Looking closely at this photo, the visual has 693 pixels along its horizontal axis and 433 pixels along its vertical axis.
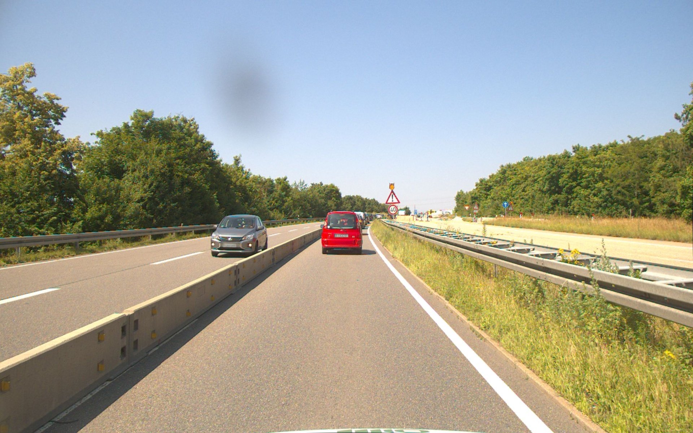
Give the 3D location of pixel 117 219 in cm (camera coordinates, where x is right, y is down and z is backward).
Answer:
(-1334, 37, -3318)

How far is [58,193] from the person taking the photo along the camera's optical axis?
30.8m

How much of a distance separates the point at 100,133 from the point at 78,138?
1129cm

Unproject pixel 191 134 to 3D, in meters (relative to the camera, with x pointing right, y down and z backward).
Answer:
(-13.12, -6.12, -47.71)

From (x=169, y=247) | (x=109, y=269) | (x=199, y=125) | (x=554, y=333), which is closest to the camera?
(x=554, y=333)

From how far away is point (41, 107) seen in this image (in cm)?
3103

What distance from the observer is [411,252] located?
1915cm

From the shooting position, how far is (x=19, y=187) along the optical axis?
1089 inches

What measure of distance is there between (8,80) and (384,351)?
104ft

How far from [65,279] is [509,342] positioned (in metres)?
10.9

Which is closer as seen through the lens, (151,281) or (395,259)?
(151,281)

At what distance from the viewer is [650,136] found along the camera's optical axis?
68906 mm

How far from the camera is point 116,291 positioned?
11752mm

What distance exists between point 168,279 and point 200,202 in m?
31.6

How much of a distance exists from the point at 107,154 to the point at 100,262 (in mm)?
24073

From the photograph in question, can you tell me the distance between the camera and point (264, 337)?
747cm

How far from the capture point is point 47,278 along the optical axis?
1406 centimetres

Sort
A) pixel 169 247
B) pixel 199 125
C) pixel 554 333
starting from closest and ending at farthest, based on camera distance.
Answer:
pixel 554 333, pixel 169 247, pixel 199 125

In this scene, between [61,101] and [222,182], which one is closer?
[61,101]

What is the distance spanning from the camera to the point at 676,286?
5418 millimetres

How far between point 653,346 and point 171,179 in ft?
129

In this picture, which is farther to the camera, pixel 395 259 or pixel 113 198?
pixel 113 198

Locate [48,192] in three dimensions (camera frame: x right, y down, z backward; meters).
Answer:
(-15.05, -0.95, -28.83)
